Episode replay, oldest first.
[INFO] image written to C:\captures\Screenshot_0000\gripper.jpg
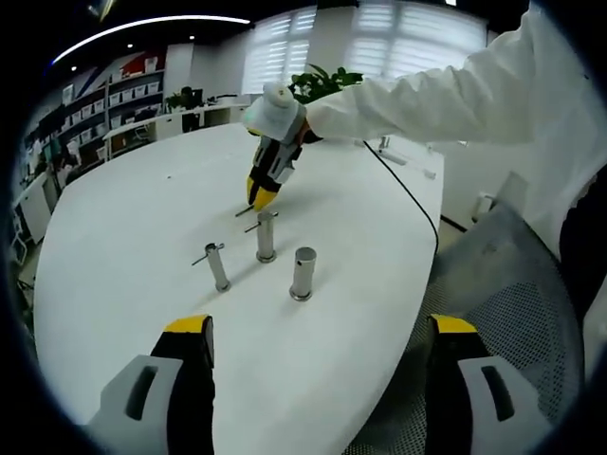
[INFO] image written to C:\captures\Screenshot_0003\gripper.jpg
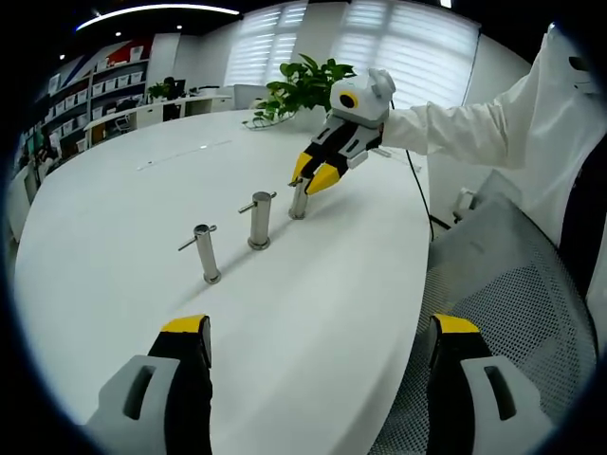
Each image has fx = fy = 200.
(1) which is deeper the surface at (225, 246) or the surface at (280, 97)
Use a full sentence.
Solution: Given the surface at (225, 246) and the surface at (280, 97), the farther one from the lens is the surface at (280, 97).
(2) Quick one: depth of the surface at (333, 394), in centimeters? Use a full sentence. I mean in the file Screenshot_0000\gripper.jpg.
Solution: The distance from the camera to the surface at (333, 394) is 13.8 centimetres.
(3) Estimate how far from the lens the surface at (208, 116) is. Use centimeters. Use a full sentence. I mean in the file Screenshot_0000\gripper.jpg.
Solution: The surface at (208, 116) sits 282.0 centimetres from the camera.
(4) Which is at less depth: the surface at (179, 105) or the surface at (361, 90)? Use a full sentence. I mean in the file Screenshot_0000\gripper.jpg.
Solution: Comparing the surface at (179, 105) with the surface at (361, 90), the nearer to the camera is the surface at (361, 90).
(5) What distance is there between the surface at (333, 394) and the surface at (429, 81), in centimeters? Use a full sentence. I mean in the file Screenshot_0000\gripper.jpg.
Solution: Measured point to point, the surface at (333, 394) and the surface at (429, 81) are 39.4 centimetres apart.
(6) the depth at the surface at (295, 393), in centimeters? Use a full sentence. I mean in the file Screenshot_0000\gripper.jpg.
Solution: Measured from the camera, the surface at (295, 393) is 13.5 centimetres away.
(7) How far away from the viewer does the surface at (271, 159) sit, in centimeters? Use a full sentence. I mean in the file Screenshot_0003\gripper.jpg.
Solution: From where the picture was taken, the surface at (271, 159) is about 44.5 centimetres away.
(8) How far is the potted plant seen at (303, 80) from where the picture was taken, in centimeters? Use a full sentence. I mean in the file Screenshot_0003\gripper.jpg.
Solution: The z-distance from the camera to the potted plant seen at (303, 80) is 64.8 centimetres.
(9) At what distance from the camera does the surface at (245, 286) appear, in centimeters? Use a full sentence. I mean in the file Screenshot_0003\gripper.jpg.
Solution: Looking through the camera, the surface at (245, 286) is about 18.3 centimetres away.
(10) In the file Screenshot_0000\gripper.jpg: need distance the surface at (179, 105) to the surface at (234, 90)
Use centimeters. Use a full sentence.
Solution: The distance from the surface at (179, 105) to the surface at (234, 90) is 162.2 centimetres.
